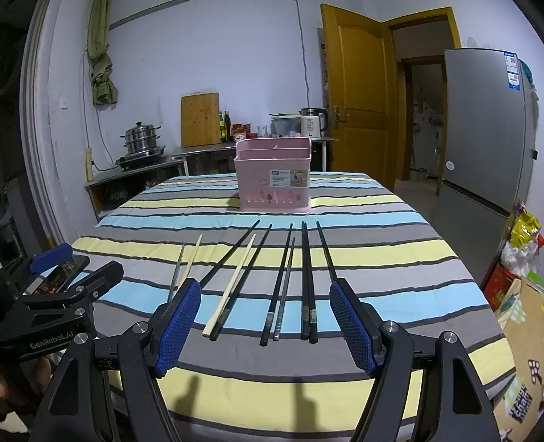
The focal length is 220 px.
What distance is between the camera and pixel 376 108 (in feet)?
5.476

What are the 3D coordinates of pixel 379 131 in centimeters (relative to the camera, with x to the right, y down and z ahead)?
(100.0, -82.8, 177.3)

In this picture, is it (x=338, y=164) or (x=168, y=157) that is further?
(x=338, y=164)

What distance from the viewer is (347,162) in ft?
5.884

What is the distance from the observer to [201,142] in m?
1.652

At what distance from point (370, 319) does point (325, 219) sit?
328 millimetres

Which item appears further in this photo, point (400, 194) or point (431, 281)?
point (400, 194)

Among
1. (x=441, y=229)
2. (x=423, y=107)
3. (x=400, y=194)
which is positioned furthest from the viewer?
(x=423, y=107)

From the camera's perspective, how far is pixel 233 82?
1589 millimetres

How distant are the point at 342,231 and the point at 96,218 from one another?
163.0 cm

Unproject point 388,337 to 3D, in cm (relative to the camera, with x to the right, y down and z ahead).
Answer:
(4.3, 4.2, 6.6)

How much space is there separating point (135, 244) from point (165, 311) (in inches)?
13.41

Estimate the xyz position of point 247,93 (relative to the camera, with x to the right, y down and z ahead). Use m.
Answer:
(-0.194, -1.076, 1.659)

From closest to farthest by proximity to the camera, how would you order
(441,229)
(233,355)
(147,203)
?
(233,355), (147,203), (441,229)

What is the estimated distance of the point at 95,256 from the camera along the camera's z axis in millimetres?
314

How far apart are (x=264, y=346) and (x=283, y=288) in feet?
0.270

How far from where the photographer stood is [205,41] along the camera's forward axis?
4.467 ft

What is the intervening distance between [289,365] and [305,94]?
2.091m

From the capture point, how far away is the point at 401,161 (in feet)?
9.669

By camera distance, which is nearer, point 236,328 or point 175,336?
point 175,336

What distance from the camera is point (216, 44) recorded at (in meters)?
1.399

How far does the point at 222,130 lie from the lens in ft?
5.524

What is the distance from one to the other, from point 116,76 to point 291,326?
212.5 cm
